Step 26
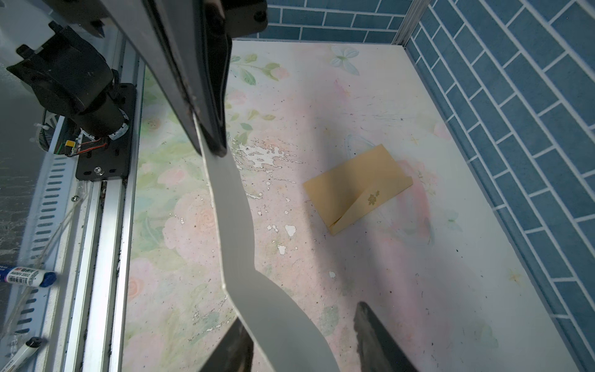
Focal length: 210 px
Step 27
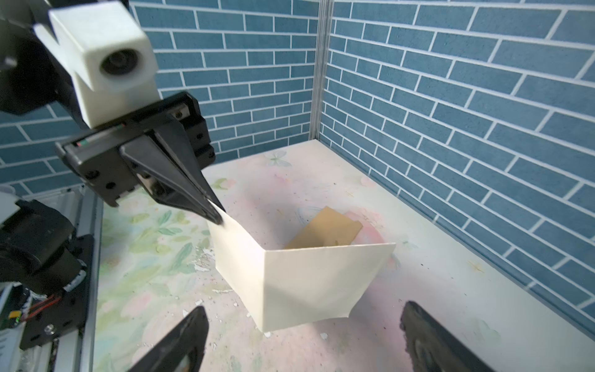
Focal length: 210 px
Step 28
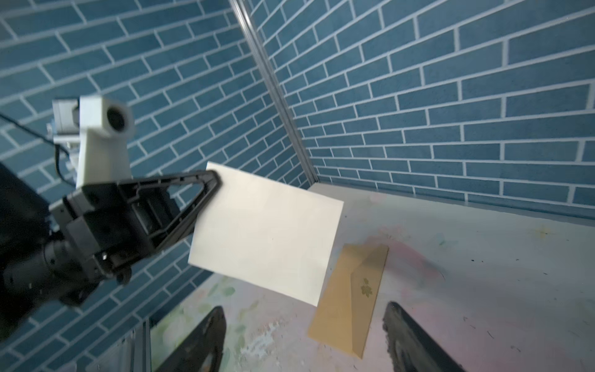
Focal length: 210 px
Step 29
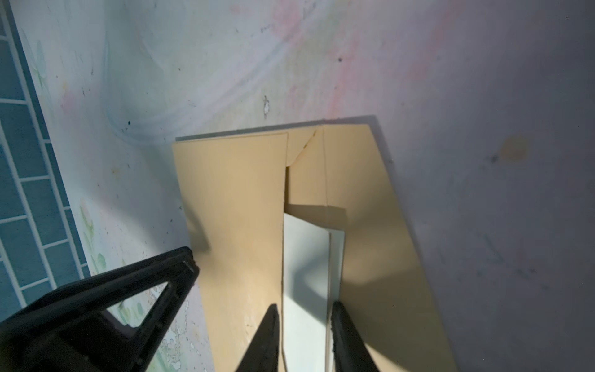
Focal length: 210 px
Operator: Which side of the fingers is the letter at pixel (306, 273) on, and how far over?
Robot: Right by 0.3 cm
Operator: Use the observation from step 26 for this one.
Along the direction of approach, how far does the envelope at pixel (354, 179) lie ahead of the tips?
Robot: Approx. 34.2 cm
